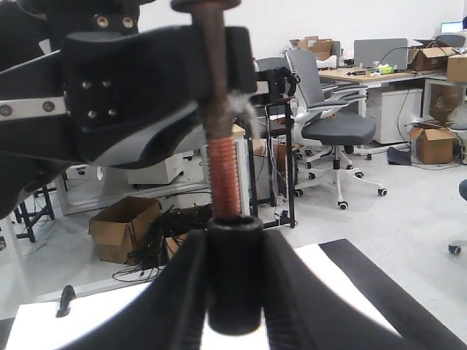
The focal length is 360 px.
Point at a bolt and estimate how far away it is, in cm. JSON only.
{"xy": [5, 109], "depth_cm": 14.1}
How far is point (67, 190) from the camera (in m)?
3.219
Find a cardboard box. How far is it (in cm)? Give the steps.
Position in the image: (456, 62)
Endpoints: (456, 55), (456, 82)
Size in pixels = 82 - 55 = 27 px
Real size: about 21.9 cm
Depth = focal length * real size / size in pixels = 360 * 21.9 / 27 = 292.0 cm
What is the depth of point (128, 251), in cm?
207.6
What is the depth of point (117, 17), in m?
0.181
